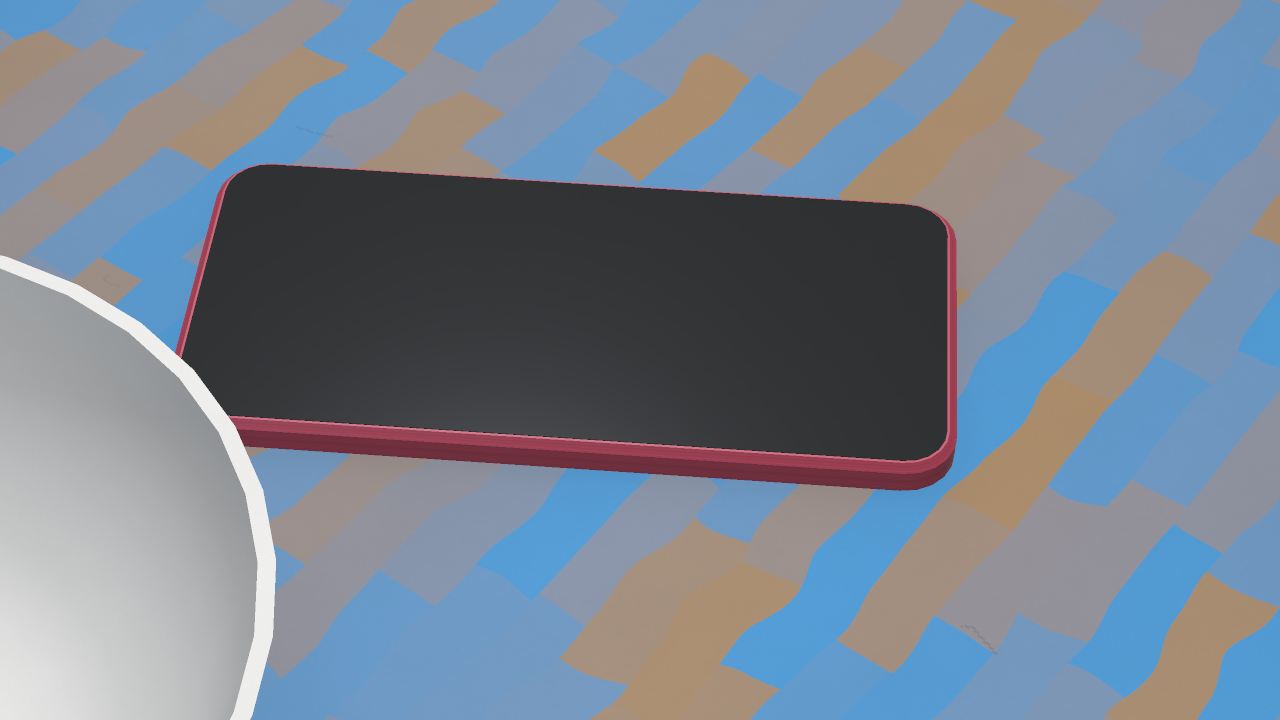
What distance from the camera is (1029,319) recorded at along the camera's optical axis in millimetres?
555

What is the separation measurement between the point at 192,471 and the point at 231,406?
58 mm

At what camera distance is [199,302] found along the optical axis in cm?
54.3

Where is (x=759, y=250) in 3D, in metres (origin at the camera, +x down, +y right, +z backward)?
(-0.023, 0.025, -0.556)

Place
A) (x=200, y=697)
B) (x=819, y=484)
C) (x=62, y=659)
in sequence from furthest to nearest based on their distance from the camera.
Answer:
(x=819, y=484) → (x=62, y=659) → (x=200, y=697)

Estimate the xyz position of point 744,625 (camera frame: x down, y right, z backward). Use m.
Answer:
(0.049, 0.019, -0.500)

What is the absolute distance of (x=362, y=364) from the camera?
1.747 ft

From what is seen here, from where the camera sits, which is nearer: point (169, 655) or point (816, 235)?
point (169, 655)

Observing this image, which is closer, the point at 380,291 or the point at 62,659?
the point at 62,659

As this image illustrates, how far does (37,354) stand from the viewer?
48.8cm

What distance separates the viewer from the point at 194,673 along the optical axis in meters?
0.457

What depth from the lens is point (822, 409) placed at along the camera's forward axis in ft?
1.726

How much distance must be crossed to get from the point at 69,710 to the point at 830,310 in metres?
0.170

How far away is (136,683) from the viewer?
1.539ft

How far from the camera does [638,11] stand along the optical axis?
2.033ft

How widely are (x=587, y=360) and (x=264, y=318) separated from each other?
0.066 meters

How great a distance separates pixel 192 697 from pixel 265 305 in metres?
0.112
